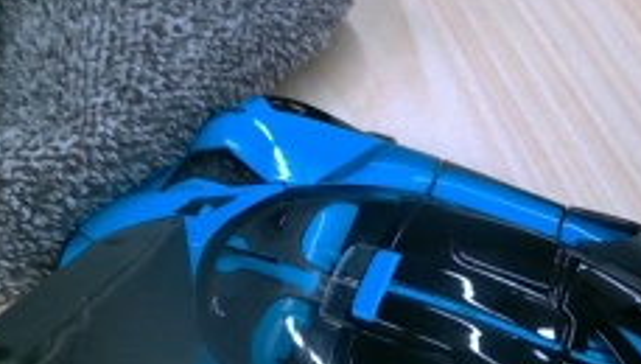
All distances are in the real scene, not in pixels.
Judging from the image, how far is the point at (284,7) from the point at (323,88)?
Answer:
25 millimetres
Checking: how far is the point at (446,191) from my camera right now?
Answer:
109 millimetres
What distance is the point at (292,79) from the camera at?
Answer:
159 millimetres
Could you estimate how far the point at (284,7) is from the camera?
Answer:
137 millimetres
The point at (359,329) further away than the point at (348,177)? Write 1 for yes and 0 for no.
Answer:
0
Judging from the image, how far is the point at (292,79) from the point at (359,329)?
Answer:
85 millimetres
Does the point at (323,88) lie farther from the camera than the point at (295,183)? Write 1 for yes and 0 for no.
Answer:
1
